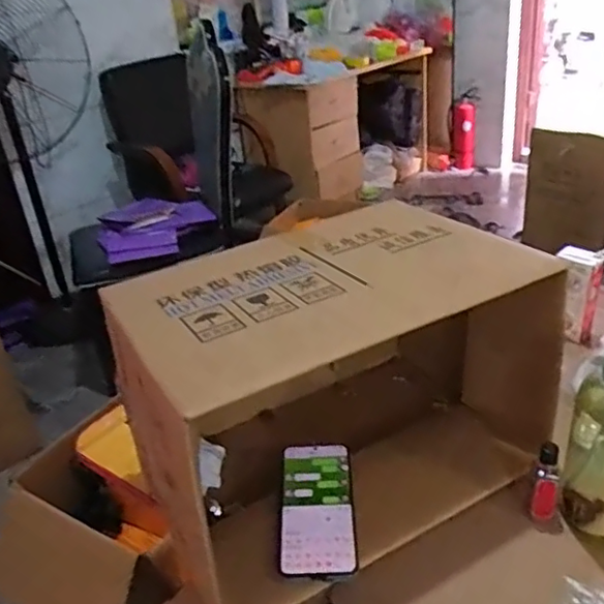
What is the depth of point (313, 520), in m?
0.648
